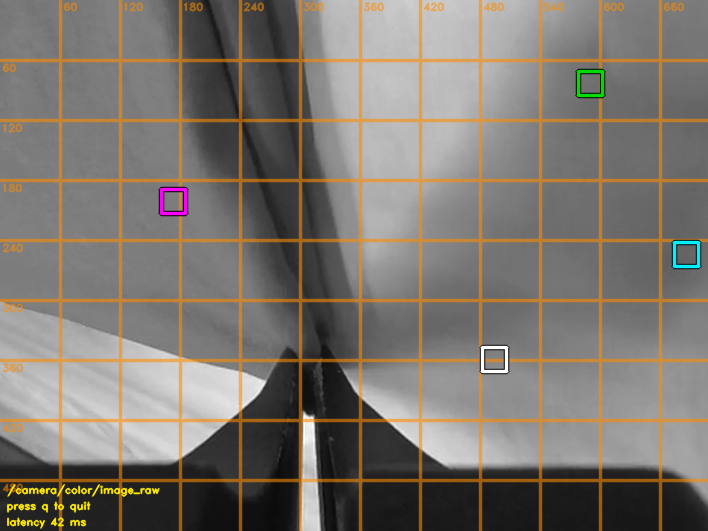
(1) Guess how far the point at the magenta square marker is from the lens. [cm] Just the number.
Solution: 12.7
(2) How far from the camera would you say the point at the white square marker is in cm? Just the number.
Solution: 12.3
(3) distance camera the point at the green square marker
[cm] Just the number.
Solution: 8.5
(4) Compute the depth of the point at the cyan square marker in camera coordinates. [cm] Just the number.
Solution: 9.2
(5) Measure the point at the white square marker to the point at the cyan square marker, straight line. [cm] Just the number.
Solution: 4.3
